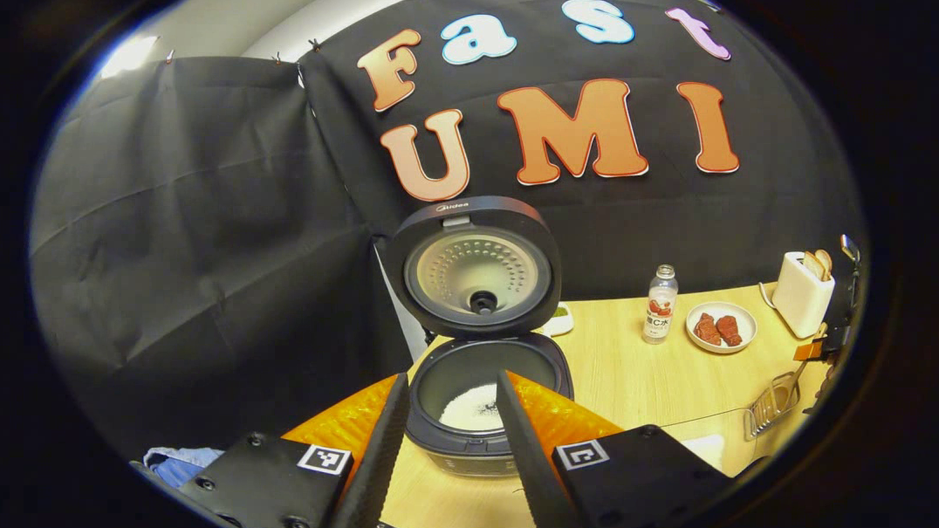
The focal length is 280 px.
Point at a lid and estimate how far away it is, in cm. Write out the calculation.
Location: (471, 253)
Edge pixels: (387, 273), (559, 261)
Apparent span = √((559 - 387)² + (273 - 261)²) = 172 px
Real span ≈ 23.0 cm
Distance from the camera = focal length × real span / apparent span = 280 × 23.0 / 172 = 37.4 cm
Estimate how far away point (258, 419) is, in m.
0.546
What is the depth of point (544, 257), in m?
0.332
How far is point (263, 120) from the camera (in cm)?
69.9
